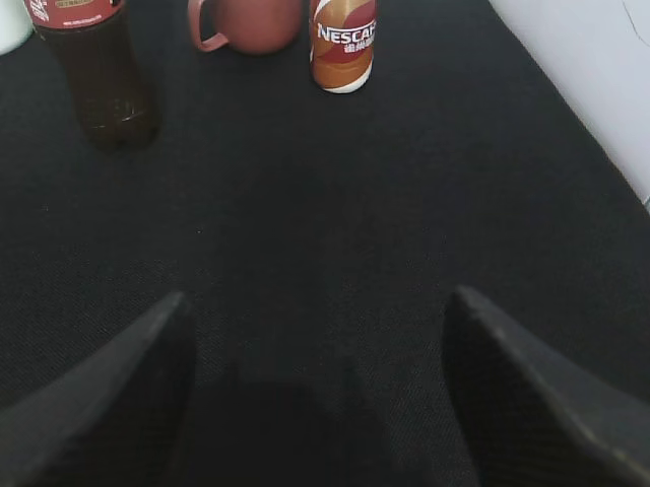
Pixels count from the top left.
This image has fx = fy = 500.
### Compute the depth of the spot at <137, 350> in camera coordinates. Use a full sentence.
Measured from the camera, the spot at <137, 350> is 9.0 cm away.

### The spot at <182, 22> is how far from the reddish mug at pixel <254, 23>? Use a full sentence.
The reddish mug at pixel <254, 23> and the spot at <182, 22> are 9.0 cm apart.

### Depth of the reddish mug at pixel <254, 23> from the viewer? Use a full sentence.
The scene depth at the reddish mug at pixel <254, 23> is 38.7 cm.

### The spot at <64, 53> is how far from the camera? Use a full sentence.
The spot at <64, 53> sits 28.8 cm from the camera.

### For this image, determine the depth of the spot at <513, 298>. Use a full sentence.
The photo places the spot at <513, 298> at a depth of 28.2 cm.

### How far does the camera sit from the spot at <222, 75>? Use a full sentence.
Relative to the camera, the spot at <222, 75> sits at a depth of 39.6 cm.

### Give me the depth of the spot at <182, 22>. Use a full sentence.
From where the picture was taken, the spot at <182, 22> is about 43.8 cm away.

